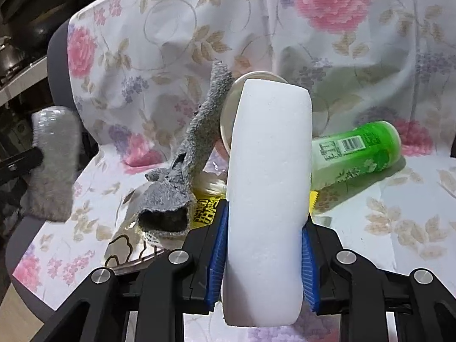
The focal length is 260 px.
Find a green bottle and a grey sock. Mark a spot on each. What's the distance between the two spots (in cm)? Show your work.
Green bottle: pixel (355, 155), depth ≈ 29.9 cm
Grey sock: pixel (190, 168), depth ≈ 29.1 cm
Offset across the image ≈ 19.5 cm
Depth offset = 29.9 − 29.1 = 0.8 cm
Distance = √(offset across the image² + depth offset²) = √(19.5² + 0.8²) = 19.5 cm
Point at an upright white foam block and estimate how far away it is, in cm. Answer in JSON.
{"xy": [269, 193], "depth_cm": 10.5}
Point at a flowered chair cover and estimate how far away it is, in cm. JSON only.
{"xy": [406, 227], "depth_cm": 25.4}
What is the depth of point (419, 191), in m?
0.291
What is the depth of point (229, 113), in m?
0.312
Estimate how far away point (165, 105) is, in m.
0.426
